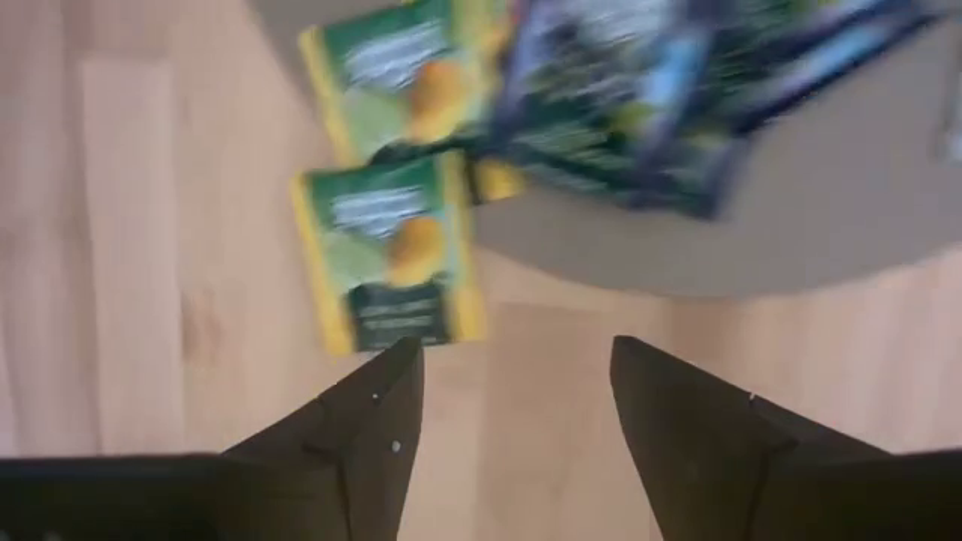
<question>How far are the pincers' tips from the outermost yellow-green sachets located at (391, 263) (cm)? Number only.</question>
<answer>9</answer>
